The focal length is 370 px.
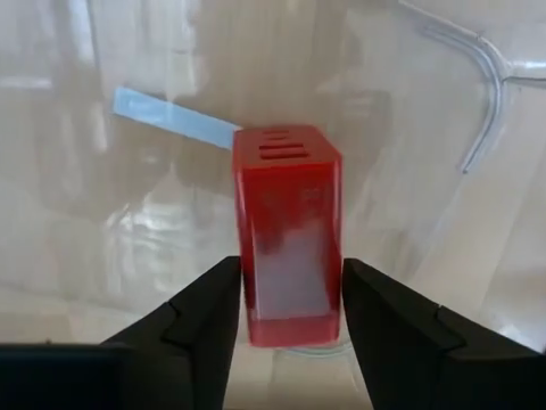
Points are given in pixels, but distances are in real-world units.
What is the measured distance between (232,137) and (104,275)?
80mm

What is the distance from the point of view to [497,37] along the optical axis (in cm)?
13.0

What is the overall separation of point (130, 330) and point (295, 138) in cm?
7.5

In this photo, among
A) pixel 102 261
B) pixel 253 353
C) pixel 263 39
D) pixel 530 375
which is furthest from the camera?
pixel 253 353

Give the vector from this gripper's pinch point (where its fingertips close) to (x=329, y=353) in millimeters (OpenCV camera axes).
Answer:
(22, 52, 69)

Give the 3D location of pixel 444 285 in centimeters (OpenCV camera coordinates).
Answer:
(7.7, 3.6, 17.0)

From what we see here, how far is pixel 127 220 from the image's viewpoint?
142 mm

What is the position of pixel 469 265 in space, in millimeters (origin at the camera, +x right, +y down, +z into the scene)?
(87, 27, 167)

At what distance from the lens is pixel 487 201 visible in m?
0.15

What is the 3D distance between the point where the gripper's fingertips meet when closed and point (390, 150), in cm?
6.5

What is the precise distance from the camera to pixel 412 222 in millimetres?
155

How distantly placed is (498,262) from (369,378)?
0.375 ft

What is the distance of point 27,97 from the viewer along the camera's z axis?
121 millimetres

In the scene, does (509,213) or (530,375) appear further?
(509,213)

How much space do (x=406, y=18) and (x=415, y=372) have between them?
0.11m

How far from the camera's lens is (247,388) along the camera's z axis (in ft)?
0.60

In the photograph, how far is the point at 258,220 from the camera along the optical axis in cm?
9.1

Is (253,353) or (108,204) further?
(253,353)

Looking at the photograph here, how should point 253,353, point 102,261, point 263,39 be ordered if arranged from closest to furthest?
point 263,39 < point 102,261 < point 253,353

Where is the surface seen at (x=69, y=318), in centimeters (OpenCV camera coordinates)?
(-9.0, 5.0, 15.8)

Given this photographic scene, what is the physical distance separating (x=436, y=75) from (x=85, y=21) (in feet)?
0.39

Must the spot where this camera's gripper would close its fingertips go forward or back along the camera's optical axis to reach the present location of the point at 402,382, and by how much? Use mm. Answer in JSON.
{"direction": "back", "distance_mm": 39}

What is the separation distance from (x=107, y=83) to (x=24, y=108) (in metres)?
0.03

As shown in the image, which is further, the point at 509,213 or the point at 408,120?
the point at 509,213

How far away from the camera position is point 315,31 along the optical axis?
0.402ft

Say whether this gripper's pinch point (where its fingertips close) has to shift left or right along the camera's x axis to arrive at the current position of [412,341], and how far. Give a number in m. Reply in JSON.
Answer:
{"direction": "right", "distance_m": 0.020}

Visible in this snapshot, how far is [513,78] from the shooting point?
0.14m
